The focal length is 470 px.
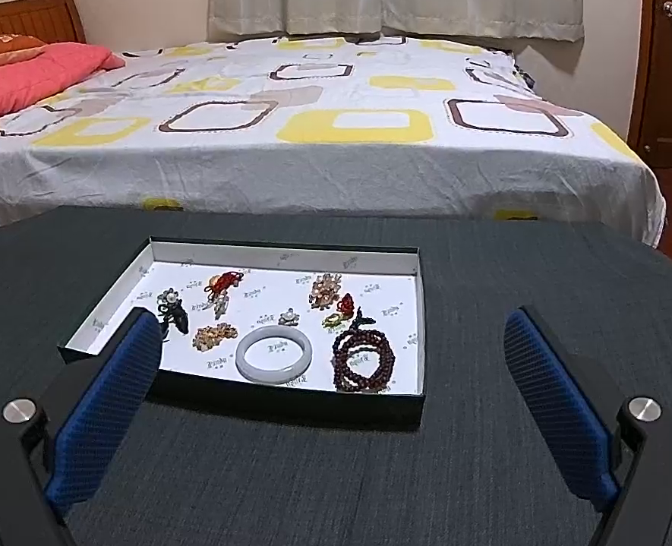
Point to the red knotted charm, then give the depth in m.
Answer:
[227,282], 0.512 m

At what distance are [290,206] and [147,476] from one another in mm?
491

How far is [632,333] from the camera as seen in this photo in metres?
0.41

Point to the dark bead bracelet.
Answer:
(363,363)

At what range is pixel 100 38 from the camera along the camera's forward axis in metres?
1.98

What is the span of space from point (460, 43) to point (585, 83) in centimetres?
64.7

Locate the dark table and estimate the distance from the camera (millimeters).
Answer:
[336,534], 281 millimeters

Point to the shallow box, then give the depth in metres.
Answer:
[260, 401], 0.360 metres

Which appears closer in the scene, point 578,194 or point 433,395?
point 433,395

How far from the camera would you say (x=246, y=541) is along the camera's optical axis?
10.85 inches

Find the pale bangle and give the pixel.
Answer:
[273, 352]

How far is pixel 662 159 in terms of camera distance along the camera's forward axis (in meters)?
1.93

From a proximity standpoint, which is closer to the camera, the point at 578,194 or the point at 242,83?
the point at 578,194

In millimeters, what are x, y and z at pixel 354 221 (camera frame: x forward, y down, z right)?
(678, -75, 26)

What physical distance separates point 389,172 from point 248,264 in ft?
0.89

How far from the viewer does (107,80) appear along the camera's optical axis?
4.519 feet

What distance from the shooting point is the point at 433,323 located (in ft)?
1.51

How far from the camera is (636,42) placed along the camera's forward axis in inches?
65.37

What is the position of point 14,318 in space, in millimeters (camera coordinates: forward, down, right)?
(463, 72, -381)

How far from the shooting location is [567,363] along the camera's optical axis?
3.54 inches

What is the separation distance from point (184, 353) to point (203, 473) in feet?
0.45

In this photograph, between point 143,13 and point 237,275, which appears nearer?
point 237,275
